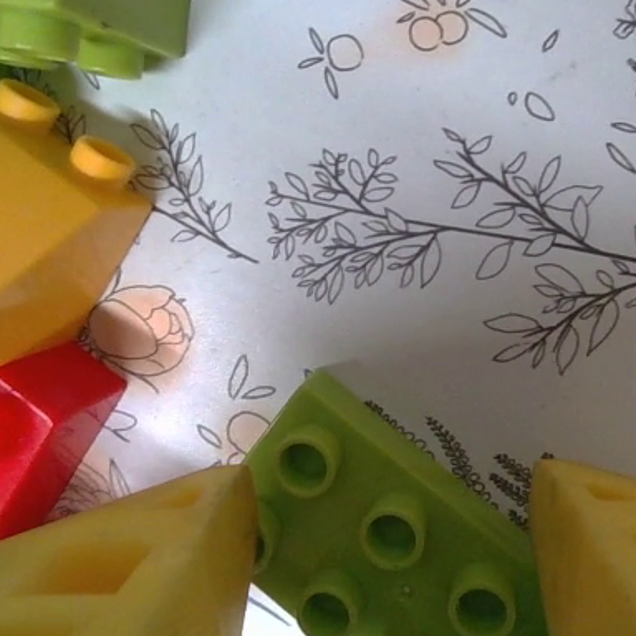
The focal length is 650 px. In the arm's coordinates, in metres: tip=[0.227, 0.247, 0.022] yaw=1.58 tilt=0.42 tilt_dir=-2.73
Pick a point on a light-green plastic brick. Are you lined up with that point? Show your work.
Light-green plastic brick: at (363, 489)
Going straight down, the gripper lands at: (394, 490)
Error right in the image ~ -0.005 m
Error up in the image ~ 0.000 m
Image right, in the arm's axes = (cos(yaw), sin(yaw)) = (cos(1.58), sin(1.58)) = (-0.009, 1.000)
Image up, in the arm's axes = (-sin(yaw), cos(yaw)) = (-1.000, -0.009)
Move = error right * image right + error up * image up = -0.005 * (-0.009, 1.000) + 0.000 * (-1.000, -0.009) = (0.000, -0.005) m
Target = tip + move = (0.227, 0.247) + (0.000, -0.005) = (0.227, 0.242) m
Length of the move = sqrt(0.000**2 + (-0.005)**2) = 0.005 m
Lined up (within 0.02 m)? 0.005 < 0.02, so yes
